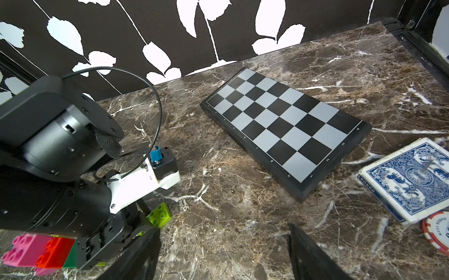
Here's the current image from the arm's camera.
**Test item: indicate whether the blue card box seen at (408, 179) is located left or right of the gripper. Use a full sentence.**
The side of the gripper that the blue card box seen at (408, 179) is on is the right.

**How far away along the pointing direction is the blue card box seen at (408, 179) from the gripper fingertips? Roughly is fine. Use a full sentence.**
The along-axis distance from the fingertips to the blue card box seen at (408, 179) works out to 4 in.

